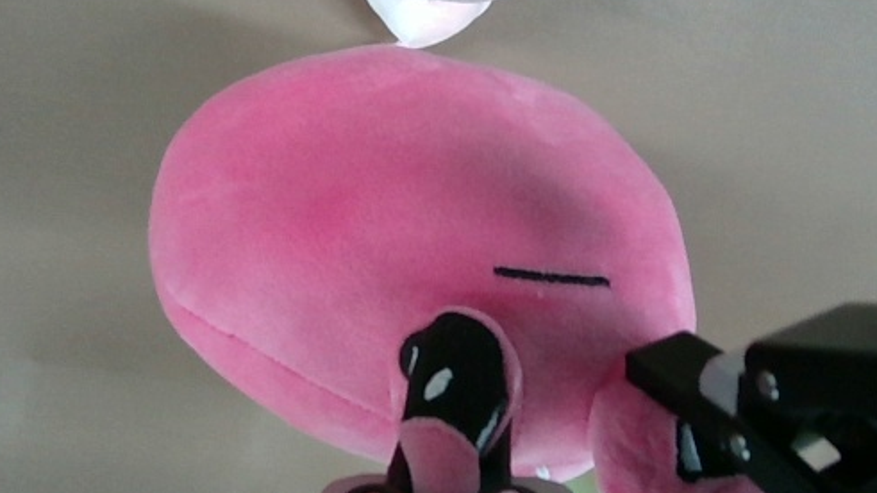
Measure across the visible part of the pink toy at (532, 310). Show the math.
Actual size ≈ 12.6 cm
Edge pixels: (270, 408), (685, 254)
Apparent size = sqrt((685 - 270)^2 + (408 - 254)^2) = 443 px
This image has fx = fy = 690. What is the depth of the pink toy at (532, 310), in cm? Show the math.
Distance = focal length * actual size / apparent size = 690 * 12.6 / 443 = 19.6 cm
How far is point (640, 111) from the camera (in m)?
0.54
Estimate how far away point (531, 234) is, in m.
0.19
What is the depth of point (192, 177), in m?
0.19
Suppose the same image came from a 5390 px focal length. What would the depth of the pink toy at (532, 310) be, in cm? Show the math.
Distance = focal length * actual size / apparent size = 5390 * 12.6 / 443 = 153.3 cm
